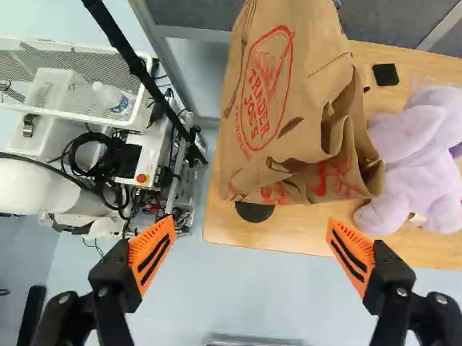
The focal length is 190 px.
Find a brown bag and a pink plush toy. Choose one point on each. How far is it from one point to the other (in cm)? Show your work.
Brown bag: at (295, 144), depth: about 14.9 cm
Pink plush toy: at (440, 125), depth: about 31.9 cm
Offset in the image plane: about 29.6 cm
Depth offset = 31.9 - 14.9 = 17.0 cm
Distance = sqrt(offset in the image plane^2 + depth offset^2) = sqrt(29.6^2 + 17.0^2) = 34.1 cm
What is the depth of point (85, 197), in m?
0.58
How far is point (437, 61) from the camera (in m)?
0.55
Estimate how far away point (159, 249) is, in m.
0.15
